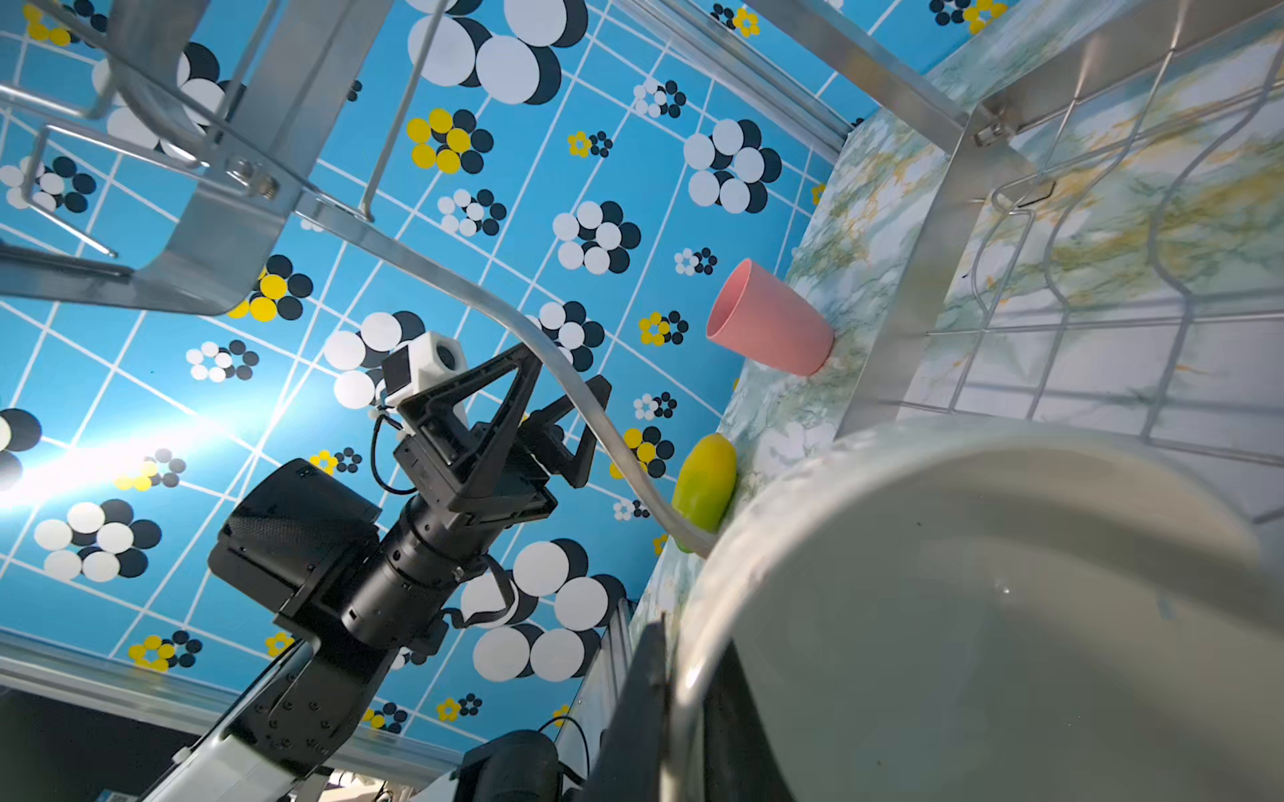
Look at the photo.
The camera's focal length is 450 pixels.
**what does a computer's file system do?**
it organizes how files are stored and found on a drive.

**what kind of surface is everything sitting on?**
it's a marble-patterned countertop with white, green and yellowish swirls.

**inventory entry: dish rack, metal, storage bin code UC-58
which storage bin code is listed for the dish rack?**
the dish rack's storage bin code is UC-58.

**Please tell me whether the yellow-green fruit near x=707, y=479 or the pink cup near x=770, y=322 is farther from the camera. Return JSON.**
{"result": "yellow-green fruit"}

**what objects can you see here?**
pink cup, yellow-green fruit, white dish, metal wire rack, black robot arm

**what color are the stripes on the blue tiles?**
no stripes, they have flower-like dot clusters

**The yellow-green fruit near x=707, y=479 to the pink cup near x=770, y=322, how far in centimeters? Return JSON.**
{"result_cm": 16.6}

